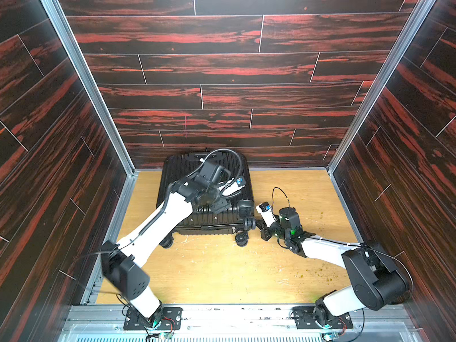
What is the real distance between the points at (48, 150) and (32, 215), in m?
0.210
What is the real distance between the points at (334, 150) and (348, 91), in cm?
32.8
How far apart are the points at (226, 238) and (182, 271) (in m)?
0.233
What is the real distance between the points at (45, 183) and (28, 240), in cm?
17.6
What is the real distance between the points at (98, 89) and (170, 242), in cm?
72.8
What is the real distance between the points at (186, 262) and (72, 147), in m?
0.633
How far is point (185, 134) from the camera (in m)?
1.054
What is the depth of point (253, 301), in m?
0.791
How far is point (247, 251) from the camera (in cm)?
91.7
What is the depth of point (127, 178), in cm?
125.4
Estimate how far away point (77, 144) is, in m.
0.807
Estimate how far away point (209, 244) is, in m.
0.935
